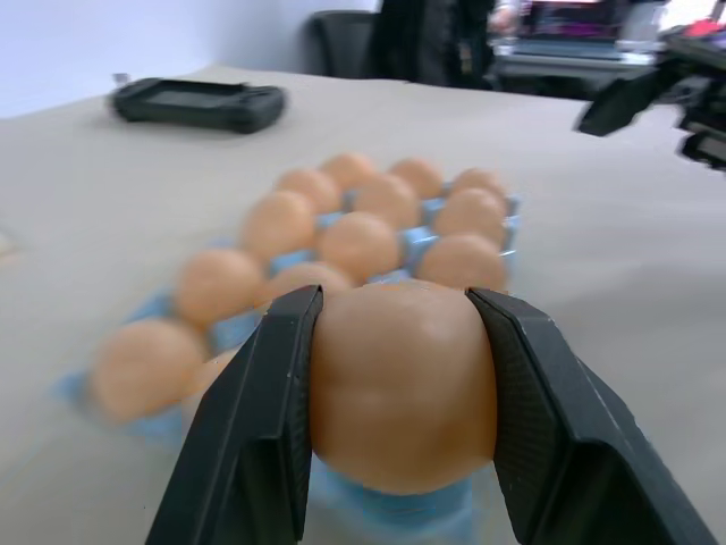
Q1. quick q: pixel x=471, y=67 farther from cam than pixel x=362, y=310? Write 1 for yes and 0 for no.
A1. 1

Q2. Checking: how far is pixel x=285, y=357 from my camera right now?
A2. 2.8 inches

Q3. What's the distance to pixel x=681, y=78 from the camera position?
A3. 9.1 inches

Q4. Less than 3 inches from the camera: is that where pixel x=152, y=329 is? Write 1 for yes and 0 for no.
A4. 0

